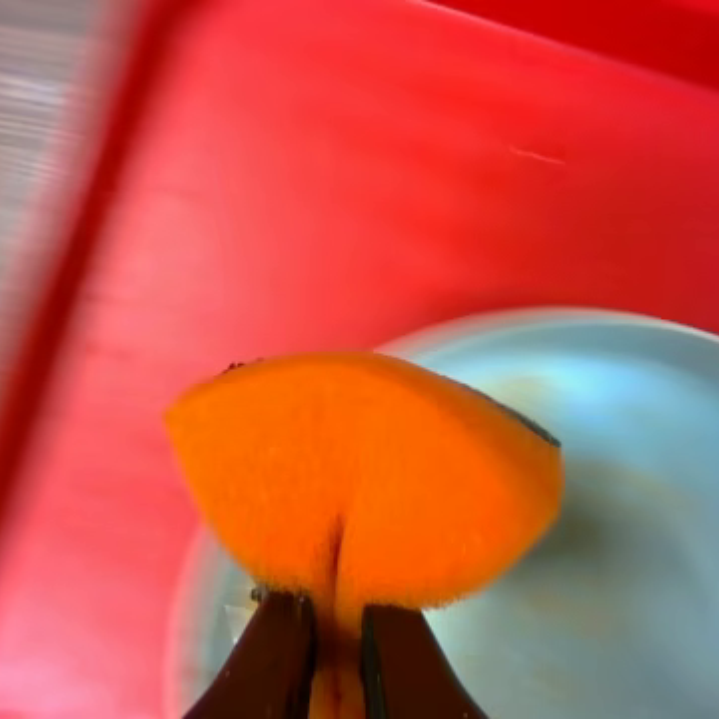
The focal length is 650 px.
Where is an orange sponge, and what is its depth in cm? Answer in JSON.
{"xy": [374, 482], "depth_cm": 8.6}
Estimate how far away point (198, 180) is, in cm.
18.0
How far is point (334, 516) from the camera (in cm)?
8.5
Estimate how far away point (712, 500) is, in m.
0.167
